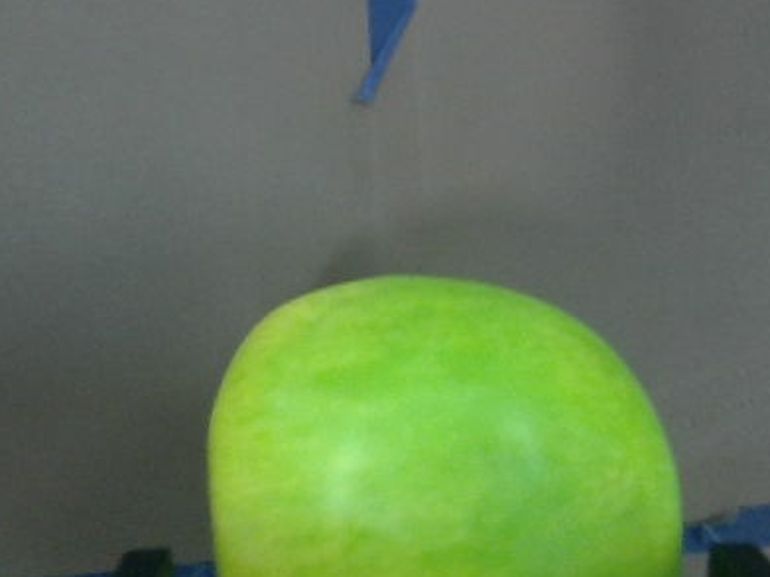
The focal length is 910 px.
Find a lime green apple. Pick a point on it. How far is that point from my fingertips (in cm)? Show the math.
Where the fingertips would meet: pixel (434, 569), depth ≈ 16.0 cm
Lime green apple: pixel (444, 475), depth ≈ 14.9 cm
Ahead = object depth - fingertip depth = 14.9 - 16.0 = -1.1 cm
Right of the fingertips ≈ 0.1 cm
Down from the fingertips ≈ -1.9 cm
Distance = √(ahead² + right² + down²) = √((-1.1)² + 0.1² + (-1.9)²) = 2.2 cm
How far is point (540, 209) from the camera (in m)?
0.191
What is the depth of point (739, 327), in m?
0.197
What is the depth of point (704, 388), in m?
0.198
